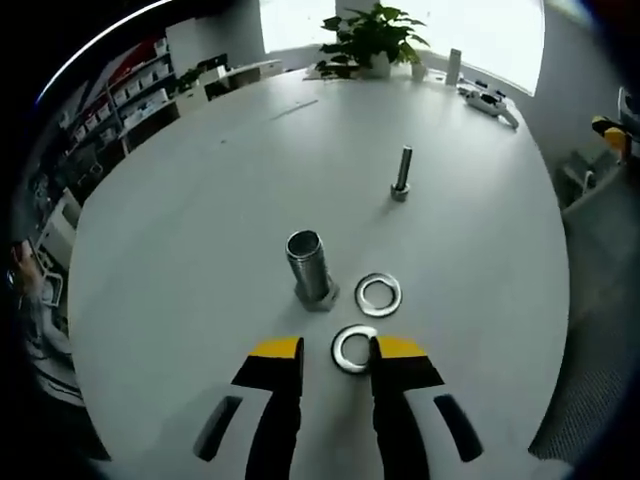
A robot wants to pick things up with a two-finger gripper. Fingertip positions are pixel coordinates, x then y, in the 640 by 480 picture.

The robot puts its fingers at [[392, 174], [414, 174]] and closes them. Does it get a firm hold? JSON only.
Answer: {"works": true}

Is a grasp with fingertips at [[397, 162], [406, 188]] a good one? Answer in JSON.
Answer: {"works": true}

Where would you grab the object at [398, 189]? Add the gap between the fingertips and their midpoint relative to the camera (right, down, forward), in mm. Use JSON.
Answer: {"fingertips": [[385, 162], [423, 187]], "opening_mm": 50, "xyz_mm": [68, -68, 191]}

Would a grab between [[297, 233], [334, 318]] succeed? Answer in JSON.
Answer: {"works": true}

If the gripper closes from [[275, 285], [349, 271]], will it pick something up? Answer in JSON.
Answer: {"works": true}

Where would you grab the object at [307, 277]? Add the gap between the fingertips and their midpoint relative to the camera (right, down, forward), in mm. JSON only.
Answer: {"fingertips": [[292, 301], [325, 246]], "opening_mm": 42, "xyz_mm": [-15, 17, 128]}

